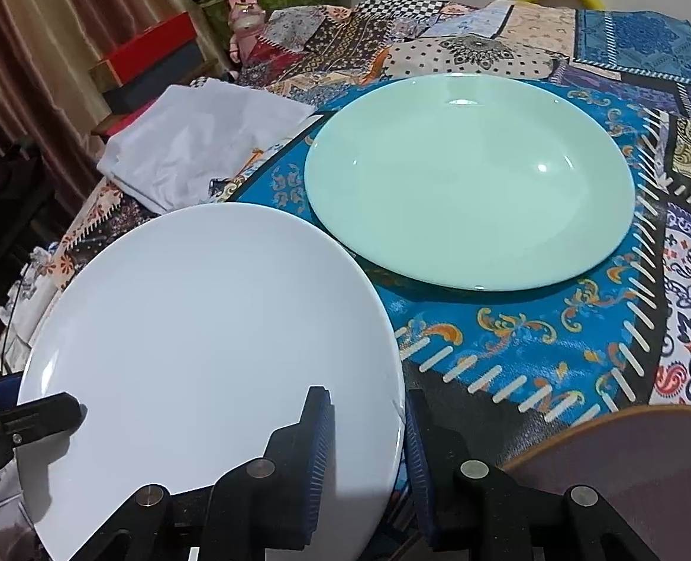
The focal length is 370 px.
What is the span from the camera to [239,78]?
77.7 centimetres

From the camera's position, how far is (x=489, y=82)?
22.0cm

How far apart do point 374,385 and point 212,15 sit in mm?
1703

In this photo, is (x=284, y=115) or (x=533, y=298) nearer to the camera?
(x=533, y=298)

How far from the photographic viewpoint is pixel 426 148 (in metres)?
0.21

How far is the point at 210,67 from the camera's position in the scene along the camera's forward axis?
2.807 ft

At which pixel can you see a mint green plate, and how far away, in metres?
[467, 186], 0.185 metres

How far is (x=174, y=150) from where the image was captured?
58.0 cm

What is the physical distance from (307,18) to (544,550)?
0.99 m

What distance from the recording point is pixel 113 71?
65.2 cm

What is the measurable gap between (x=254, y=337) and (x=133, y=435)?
0.07 m

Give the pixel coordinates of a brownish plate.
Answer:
(685, 499)

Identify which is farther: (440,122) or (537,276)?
(440,122)

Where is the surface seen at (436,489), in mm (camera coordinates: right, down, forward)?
(20, 46, 69)

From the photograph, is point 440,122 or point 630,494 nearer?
point 630,494

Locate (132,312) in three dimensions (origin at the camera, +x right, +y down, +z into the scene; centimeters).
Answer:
(-10.8, 1.4, 16.2)

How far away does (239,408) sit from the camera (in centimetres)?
13.2

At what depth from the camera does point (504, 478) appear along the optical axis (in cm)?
6.7

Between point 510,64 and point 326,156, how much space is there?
36.2cm
